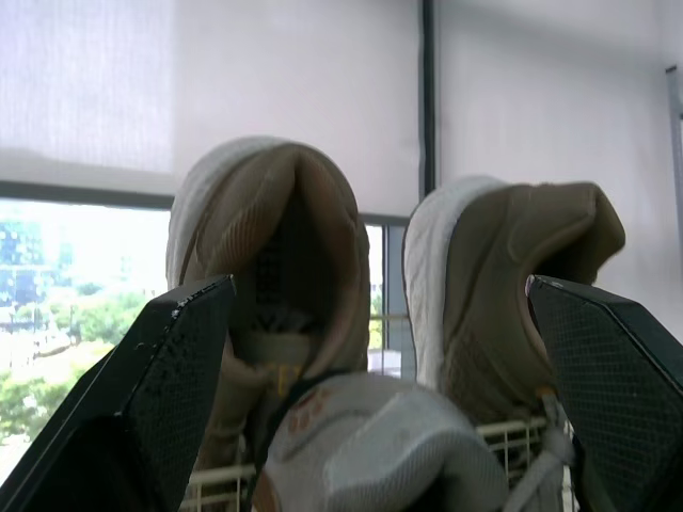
Operator: If you measured straight from pixel (215, 285) to pixel (173, 363) with a ruler, what would you get?
Robot: Close to 1.0 inches.
Operator: Quick one: depth of pixel (518, 211)?
Robot: Its depth is about 8.1 inches.
Operator: Where along the depth axis is pixel (173, 363), counting from the camera?
Robot: Around 2.7 inches.
Operator: Distance, pixel (146, 416) to pixel (224, 232)?
Robot: My estimate is 3.9 inches.
Operator: When you look at this picture and think about how far things are from the camera, which would you say is nearer, pixel (161, 475) or pixel (224, 232)?
Robot: Looks like pixel (161, 475).
Operator: Camera-to-pixel (649, 316) range?
Robot: The depth is 3.0 inches.
Operator: distance from camera to pixel (146, 416)?
Robot: Maybe 2.4 inches.
